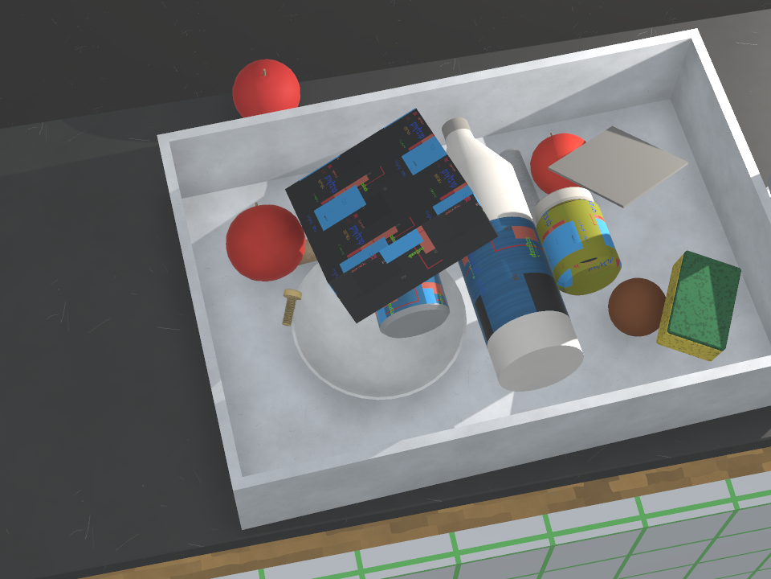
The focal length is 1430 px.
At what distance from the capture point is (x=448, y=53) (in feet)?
7.246

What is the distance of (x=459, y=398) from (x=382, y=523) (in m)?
0.707

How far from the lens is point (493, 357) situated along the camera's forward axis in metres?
1.418

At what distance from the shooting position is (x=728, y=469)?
7.243ft

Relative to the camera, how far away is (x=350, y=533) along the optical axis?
84.61 inches

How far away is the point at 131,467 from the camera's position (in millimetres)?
1458

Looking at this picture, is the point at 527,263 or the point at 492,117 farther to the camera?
the point at 492,117

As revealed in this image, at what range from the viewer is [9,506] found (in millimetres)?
1437

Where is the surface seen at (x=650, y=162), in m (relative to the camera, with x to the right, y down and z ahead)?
(0.283, -0.135, 1.526)

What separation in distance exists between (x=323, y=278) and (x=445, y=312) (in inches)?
6.02

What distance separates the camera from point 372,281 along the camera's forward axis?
4.399ft

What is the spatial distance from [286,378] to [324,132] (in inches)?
10.64

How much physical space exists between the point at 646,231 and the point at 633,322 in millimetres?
146

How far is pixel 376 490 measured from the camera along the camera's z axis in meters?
1.428

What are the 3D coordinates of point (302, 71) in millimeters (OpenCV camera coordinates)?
(-126, -330, 2174)

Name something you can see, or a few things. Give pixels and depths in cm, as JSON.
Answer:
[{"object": "jar", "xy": [576, 241], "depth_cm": 141.9}, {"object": "bolt", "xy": [290, 305], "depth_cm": 148.4}]

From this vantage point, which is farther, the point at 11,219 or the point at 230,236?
the point at 11,219

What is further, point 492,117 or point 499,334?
point 492,117
